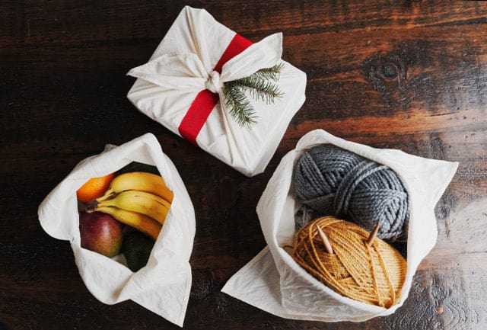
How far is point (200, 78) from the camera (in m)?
0.84
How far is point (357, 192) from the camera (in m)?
0.76
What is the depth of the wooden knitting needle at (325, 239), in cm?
69.4
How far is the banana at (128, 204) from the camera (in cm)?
81.2
